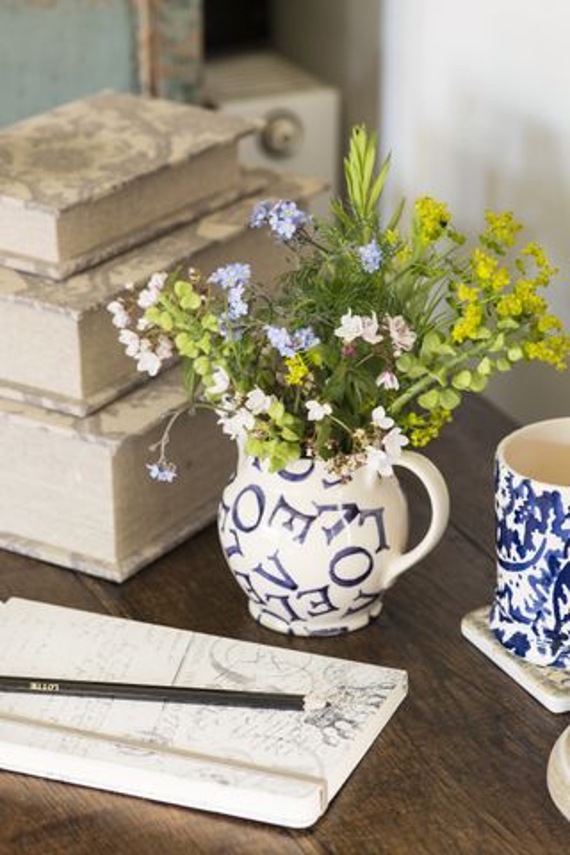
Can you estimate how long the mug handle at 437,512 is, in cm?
7 cm

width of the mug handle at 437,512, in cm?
4 cm

